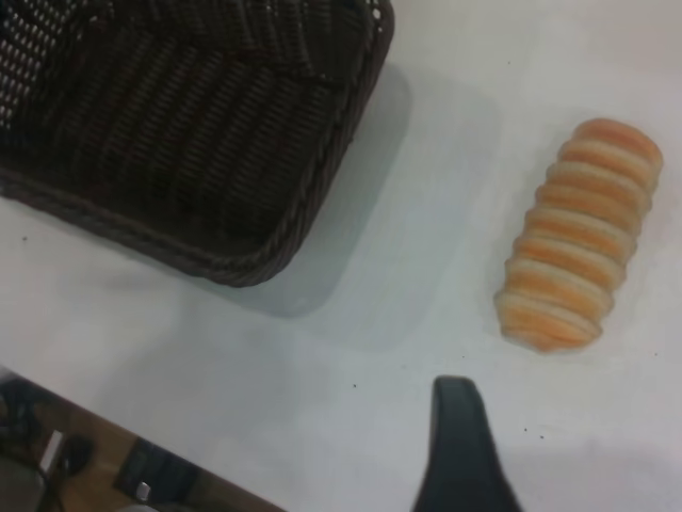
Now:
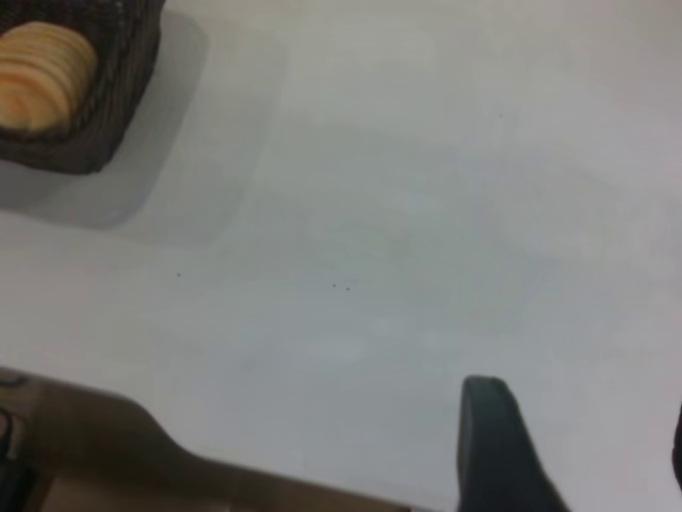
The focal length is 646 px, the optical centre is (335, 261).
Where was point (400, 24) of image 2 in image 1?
[652, 82]
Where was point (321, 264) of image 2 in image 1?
[517, 394]
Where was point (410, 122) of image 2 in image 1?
[651, 219]
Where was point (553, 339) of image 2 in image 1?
out of view
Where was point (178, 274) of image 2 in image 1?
[358, 382]
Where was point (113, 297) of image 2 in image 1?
[293, 398]
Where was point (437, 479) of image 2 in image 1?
out of view
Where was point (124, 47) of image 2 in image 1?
[319, 161]
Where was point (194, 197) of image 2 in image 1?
[382, 293]
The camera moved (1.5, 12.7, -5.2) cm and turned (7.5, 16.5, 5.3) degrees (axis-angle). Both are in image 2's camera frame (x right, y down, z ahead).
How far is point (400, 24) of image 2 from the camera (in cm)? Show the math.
Same point in image 1: (652, 82)
Lens distortion: small
Without the rotation = (652, 82) rotated by (-7.5, -16.5, -5.3) degrees = (428, 165)
Shift in y = 165 − 24 = 141 px
Pixels from centre = 165 − 261 = -96 px
Depth = (focal length × move down − pixels from centre × move ahead) / shift = (646 × 12.7 − (-96) × (-5.2)) / 141 = (8204.2 − 499.2) / 141 = 7705 / 141 = 54.6 cm
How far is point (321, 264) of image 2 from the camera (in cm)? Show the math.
Same point in image 1: (517, 394)
Lens distortion: small
Without the rotation = (517, 394) rotated by (-7.5, -16.5, -5.3) degrees = (344, 469)
Shift in y = 469 − 264 = 205 px
Pixels from centre = 469 − 261 = 208 px
Depth = (focal length × move down − pixels from centre × move ahead) / shift = (646 × 12.7 − 208 × (-5.2)) / 205 = (8204.2 − (-1081.6)) / 205 = 9285.8 / 205 = 45.3 cm
